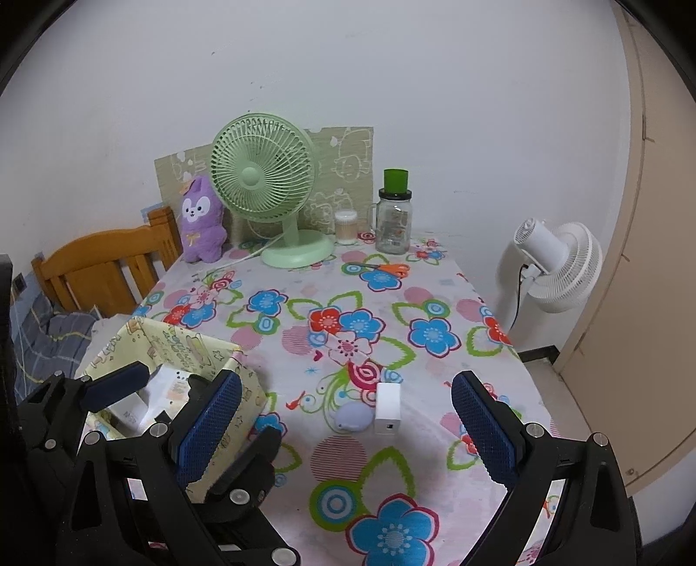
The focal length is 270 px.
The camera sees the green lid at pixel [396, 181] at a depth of 0.51m.
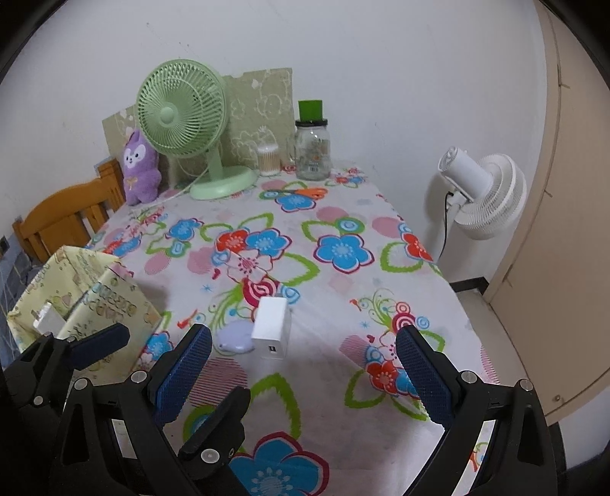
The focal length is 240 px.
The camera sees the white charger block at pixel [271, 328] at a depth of 0.19m.
